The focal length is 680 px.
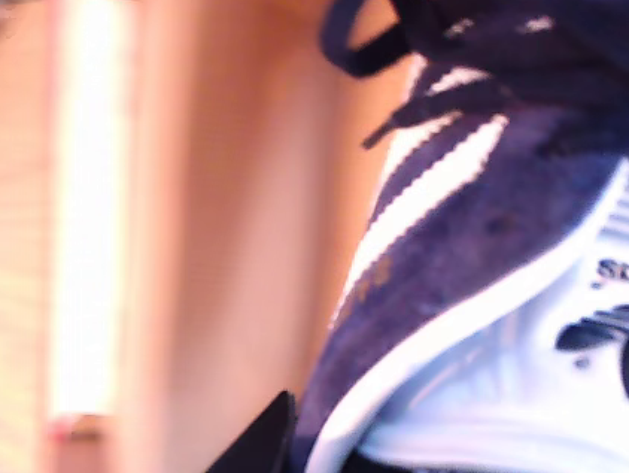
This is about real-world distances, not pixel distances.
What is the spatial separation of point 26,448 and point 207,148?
40.1 centimetres

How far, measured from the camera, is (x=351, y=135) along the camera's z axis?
372 mm

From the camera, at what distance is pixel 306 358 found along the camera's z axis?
0.372 metres

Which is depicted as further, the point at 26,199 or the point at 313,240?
the point at 26,199

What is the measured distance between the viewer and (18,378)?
0.594 meters

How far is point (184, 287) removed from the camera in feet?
1.044

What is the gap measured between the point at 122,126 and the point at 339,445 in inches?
16.77

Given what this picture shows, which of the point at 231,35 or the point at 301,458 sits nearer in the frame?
the point at 301,458

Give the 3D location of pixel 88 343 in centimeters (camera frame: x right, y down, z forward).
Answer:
(-16.2, 7.7, 48.0)

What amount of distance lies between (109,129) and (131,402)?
0.229 m

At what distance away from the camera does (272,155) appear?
1.120 feet

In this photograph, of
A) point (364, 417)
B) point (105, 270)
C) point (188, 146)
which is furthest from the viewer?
point (105, 270)

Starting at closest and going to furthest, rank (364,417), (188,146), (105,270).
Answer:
(364,417) < (188,146) < (105,270)

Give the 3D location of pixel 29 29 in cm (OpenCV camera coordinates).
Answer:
(-25.6, -18.6, 61.3)

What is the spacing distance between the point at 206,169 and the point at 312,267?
8.4cm

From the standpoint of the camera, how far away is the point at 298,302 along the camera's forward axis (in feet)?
1.194

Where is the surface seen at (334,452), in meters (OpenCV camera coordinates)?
(0.003, 0.030, 0.091)

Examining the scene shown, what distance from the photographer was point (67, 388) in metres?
0.485

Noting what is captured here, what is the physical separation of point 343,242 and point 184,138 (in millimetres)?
113

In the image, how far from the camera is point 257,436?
0.353ft

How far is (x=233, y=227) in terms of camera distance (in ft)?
1.087

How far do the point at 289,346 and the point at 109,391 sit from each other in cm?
19.5

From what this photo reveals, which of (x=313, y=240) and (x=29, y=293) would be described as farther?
(x=29, y=293)
